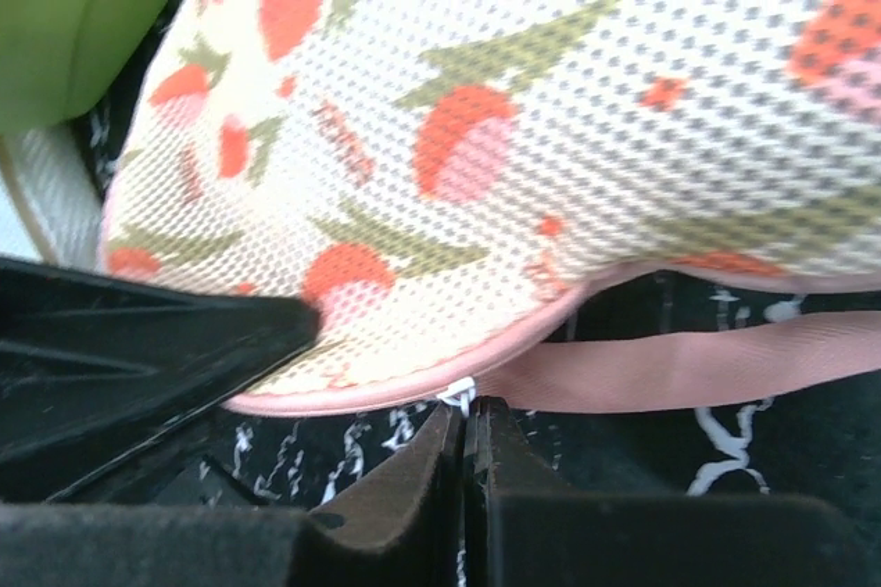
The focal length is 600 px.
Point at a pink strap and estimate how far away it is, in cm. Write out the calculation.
Location: (679, 371)
Opposite edges: (782, 322), (791, 390)
Apparent size = √((791 − 782)² + (390 − 322)²) = 69 px
Physical size ≈ 1.7 cm
Distance = focal length × physical size / apparent size = 600 × 1.7 / 69 = 14.8 cm
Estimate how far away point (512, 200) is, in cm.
12.7
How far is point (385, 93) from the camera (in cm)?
13.9
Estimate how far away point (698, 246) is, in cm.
11.5
